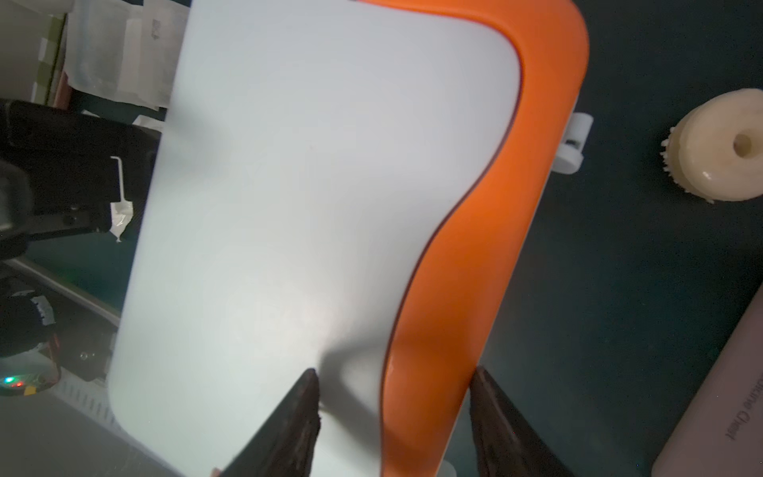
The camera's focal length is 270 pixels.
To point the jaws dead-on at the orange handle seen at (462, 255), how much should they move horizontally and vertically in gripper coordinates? right by 2.2 cm; up by 4.6 cm
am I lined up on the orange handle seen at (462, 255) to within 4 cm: no
